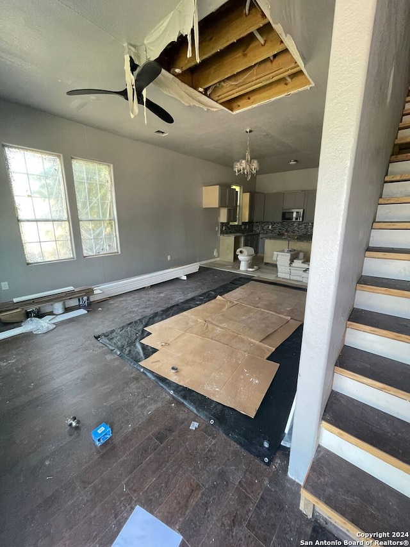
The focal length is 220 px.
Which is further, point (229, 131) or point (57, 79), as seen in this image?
point (229, 131)

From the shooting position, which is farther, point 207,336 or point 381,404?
point 207,336

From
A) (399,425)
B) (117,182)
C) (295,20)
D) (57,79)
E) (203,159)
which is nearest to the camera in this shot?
(399,425)

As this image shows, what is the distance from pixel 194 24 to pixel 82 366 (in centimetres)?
292

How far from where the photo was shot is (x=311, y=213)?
663cm

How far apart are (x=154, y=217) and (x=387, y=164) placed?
13.4 ft

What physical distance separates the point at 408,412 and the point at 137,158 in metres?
5.07

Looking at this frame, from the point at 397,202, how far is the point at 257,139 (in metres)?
3.20

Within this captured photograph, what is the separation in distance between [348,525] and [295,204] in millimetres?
7258

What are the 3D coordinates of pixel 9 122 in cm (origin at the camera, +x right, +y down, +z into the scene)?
(-263, -203, 292)

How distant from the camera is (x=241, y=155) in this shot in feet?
17.7

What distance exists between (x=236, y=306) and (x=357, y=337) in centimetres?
217

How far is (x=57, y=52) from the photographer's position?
1927mm

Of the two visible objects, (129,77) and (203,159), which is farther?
(203,159)

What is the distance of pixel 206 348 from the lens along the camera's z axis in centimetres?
234

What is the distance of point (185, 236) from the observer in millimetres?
5805

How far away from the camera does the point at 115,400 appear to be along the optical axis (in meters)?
1.75

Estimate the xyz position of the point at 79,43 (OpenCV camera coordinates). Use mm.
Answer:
(-1060, -1941, 1842)

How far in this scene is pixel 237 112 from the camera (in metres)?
2.95

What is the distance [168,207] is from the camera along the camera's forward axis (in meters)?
5.19

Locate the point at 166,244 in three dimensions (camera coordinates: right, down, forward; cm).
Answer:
(-95, -71, 532)

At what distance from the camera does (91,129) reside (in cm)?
369

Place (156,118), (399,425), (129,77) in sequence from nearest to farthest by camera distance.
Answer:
(399,425) < (129,77) < (156,118)
